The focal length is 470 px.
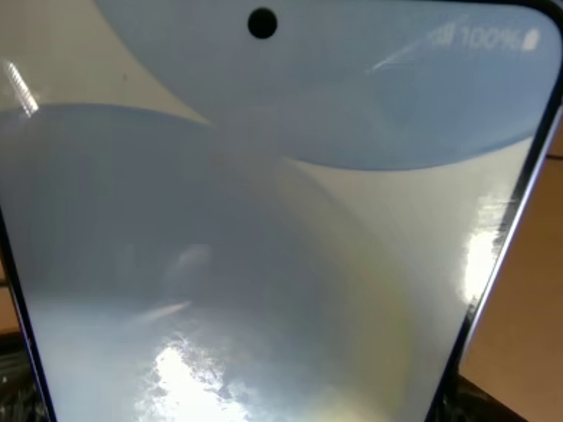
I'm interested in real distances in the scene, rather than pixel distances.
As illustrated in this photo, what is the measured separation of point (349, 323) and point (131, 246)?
0.036 meters

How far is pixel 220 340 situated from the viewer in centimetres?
7.6

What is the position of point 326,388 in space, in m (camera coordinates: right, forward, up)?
(0.008, 0.081, -0.031)

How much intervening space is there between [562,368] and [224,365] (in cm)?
85.6

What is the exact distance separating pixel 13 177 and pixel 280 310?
44mm

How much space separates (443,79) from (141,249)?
46 mm

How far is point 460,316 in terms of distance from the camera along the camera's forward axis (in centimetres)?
7.5

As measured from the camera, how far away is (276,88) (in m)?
0.058

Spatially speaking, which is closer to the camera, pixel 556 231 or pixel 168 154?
pixel 168 154

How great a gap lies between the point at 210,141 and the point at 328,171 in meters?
0.016

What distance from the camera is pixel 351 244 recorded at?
6.8 cm

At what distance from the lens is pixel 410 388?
0.082 m

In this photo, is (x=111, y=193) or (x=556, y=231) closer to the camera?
(x=111, y=193)

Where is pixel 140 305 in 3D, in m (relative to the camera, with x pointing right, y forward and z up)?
(-0.022, 0.072, -0.015)

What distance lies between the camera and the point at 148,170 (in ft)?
0.206

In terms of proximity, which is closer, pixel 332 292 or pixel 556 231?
pixel 332 292

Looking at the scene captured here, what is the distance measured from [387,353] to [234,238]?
0.033 m

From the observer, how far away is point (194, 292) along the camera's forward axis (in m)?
0.071

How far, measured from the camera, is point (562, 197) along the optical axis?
0.776 m

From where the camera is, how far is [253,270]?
0.070m

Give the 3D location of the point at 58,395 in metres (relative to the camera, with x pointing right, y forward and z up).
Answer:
(-0.040, 0.080, -0.033)
